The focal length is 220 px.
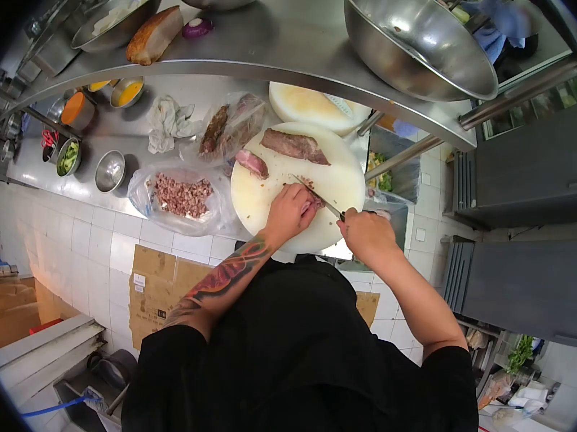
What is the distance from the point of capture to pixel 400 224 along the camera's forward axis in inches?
37.37

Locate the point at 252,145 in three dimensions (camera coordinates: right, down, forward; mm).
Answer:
(-99, -194, 584)

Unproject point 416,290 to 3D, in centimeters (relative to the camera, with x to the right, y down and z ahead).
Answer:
(21.7, 12.7, 32.1)

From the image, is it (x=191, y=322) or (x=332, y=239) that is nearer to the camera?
(x=191, y=322)

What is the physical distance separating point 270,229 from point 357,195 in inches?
10.31

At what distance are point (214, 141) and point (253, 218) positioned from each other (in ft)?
0.981

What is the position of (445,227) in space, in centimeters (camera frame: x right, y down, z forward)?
(140.1, 9.4, 162.8)

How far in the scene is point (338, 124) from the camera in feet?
2.064

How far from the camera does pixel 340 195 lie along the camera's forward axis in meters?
0.591

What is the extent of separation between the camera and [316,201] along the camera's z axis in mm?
560

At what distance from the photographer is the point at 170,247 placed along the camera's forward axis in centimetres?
137.7

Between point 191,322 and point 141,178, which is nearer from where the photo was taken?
point 191,322

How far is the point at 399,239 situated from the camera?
0.938m

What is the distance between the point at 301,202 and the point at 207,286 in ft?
0.909

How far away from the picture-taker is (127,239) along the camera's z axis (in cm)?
129.4

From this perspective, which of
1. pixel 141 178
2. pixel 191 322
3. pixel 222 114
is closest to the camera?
pixel 191 322

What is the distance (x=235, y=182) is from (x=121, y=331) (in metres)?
1.593

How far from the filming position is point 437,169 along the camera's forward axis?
5.366ft

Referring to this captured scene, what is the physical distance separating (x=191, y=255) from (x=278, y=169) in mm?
1112

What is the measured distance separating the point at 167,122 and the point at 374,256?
0.746m

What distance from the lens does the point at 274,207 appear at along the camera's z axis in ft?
1.706

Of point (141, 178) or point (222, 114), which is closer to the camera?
point (141, 178)

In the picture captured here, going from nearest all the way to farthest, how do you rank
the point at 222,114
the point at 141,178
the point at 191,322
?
the point at 191,322
the point at 141,178
the point at 222,114
